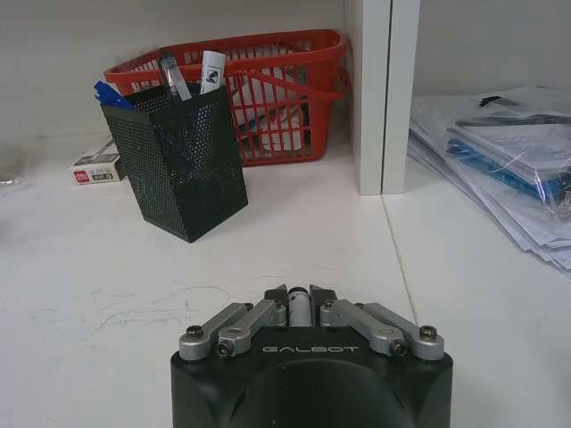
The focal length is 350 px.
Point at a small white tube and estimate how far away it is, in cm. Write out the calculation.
Pixel: (212, 60)
Endpoints: (211, 90), (214, 52)
Apparent size = sqrt((214 - 211)^2 + (90 - 52)^2) = 38 px
Real size: about 2.7 cm
Distance from the camera = focal length * real size / apparent size = 350 * 2.7 / 38 = 24.9 cm
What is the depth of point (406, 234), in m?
0.267
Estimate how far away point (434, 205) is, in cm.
29.4
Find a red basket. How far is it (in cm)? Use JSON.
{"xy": [284, 76], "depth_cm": 32.5}
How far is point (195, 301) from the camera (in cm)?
23.3
